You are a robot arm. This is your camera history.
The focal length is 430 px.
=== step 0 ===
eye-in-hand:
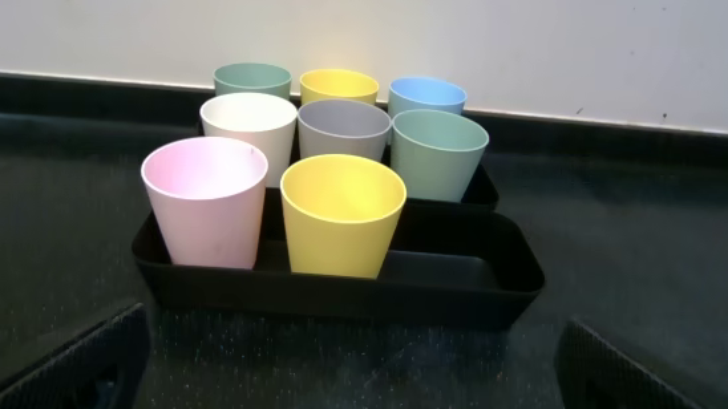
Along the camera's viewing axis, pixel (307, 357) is 10.2 inches out.
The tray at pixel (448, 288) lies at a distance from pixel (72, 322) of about 9.2 inches.
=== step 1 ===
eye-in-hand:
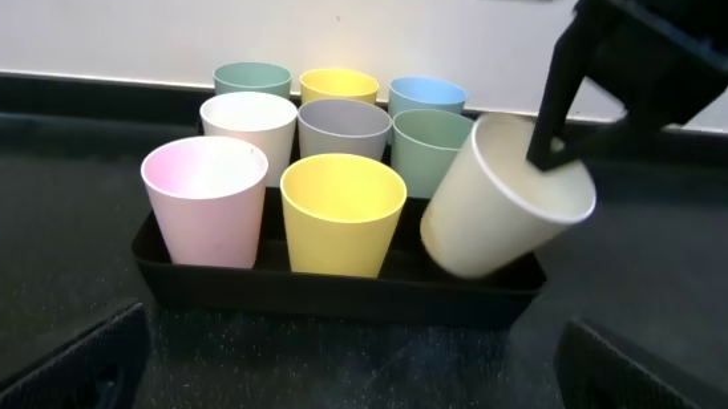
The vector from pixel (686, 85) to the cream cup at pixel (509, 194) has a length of 3.3 inches.
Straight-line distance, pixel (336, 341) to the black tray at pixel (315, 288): 1.5 inches.
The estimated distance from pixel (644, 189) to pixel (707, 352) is 9.0 inches.
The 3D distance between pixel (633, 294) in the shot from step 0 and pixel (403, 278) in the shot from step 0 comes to 7.0 inches.
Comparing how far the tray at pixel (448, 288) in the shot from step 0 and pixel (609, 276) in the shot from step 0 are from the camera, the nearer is the tray at pixel (448, 288) in the shot from step 0.
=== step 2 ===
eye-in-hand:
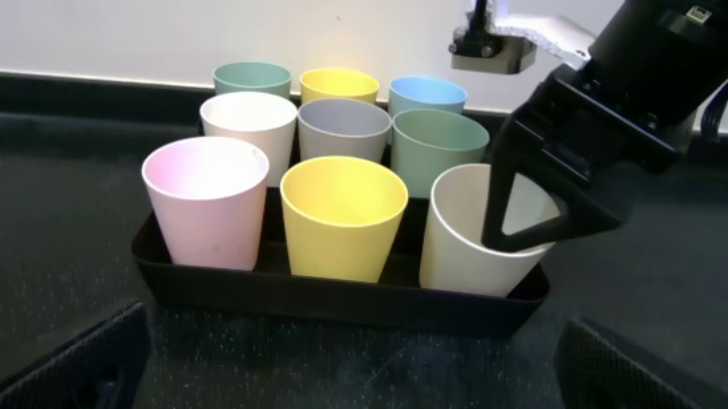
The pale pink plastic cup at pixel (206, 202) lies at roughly 9.2 inches from the camera.
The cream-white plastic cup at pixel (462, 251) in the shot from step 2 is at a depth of 10.2 inches.
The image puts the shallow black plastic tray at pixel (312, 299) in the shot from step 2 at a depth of 10.6 inches.
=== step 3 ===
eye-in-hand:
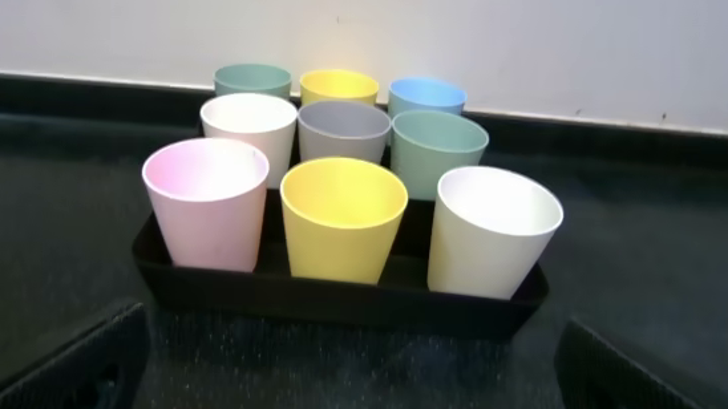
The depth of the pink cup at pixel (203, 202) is 9.2 inches.
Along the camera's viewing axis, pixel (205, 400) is 9.0 inches out.
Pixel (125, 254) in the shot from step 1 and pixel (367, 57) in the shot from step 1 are 11.7 inches apart.
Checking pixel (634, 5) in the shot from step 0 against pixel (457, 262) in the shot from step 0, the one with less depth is pixel (457, 262) in the shot from step 0.
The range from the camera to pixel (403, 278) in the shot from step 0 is 12.9 inches.
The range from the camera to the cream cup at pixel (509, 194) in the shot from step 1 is 9.0 inches.
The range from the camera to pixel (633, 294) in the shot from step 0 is 13.6 inches.
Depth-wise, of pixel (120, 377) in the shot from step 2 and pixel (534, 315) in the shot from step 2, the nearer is pixel (120, 377) in the shot from step 2.
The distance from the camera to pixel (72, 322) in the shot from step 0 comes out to 9.9 inches.
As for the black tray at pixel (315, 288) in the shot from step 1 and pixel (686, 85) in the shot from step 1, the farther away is the black tray at pixel (315, 288) in the shot from step 1.
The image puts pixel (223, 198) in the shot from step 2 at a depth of 9.4 inches.
